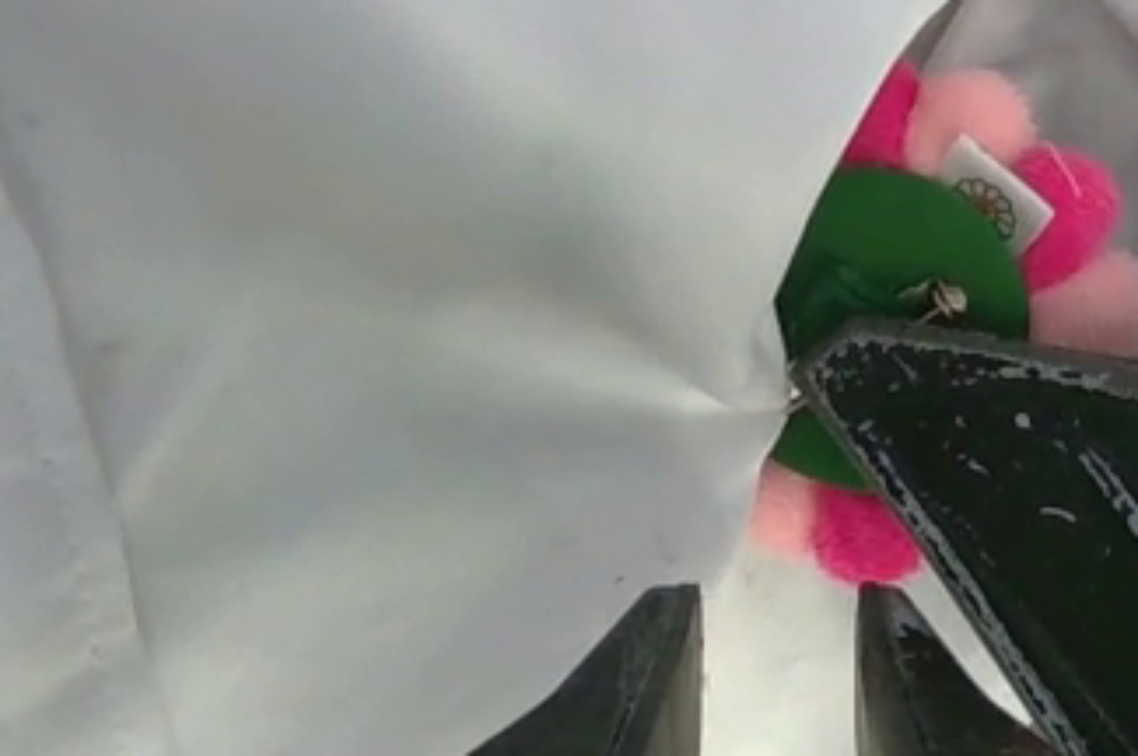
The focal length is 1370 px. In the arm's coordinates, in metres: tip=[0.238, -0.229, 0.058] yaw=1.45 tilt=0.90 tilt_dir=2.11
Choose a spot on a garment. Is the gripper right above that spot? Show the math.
Garment: pixel (250, 19)
Where the gripper would land: (589, 530)
Error right in the image ≈ -0.034 m
Error up in the image ≈ 0.063 m
Image right, in the arm's axes = (cos(yaw), sin(yaw)) = (cos(1.45), sin(1.45)) = (0.121, 0.993)
Image up, in the arm's axes = (-sin(yaw), cos(yaw)) = (-0.993, 0.121)
Move = error right × image right + error up × image up = -0.034 × (0.121, 0.993) + 0.063 × (-0.993, 0.121) = (-0.067, -0.026) m
Goal = tip + move = (0.238, -0.229) + (-0.067, -0.026) = (0.171, -0.255) m
Distance to move = √((-0.067)² + (-0.026)²) = 0.072 m
Lined up (within 0.02 m)? 0.072 ≥ 0.02, so no
